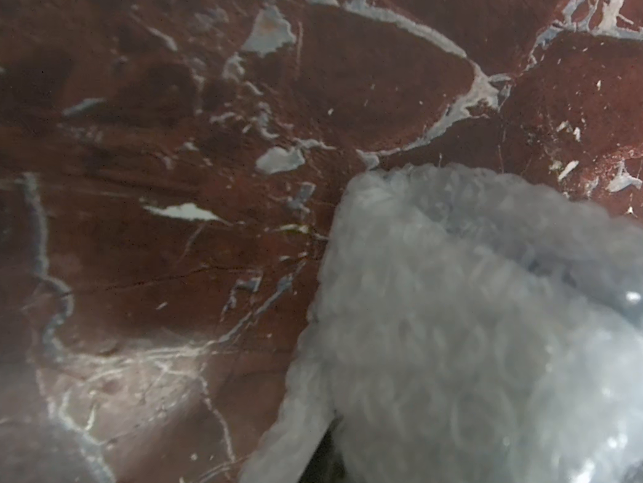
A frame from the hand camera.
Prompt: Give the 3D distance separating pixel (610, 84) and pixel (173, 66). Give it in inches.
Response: about 6.5 in

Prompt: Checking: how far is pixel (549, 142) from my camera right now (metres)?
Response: about 0.148 m

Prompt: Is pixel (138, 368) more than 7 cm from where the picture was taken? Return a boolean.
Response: true

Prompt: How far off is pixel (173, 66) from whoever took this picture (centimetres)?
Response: about 10.8 cm

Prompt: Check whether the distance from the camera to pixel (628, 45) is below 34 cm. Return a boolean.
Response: true

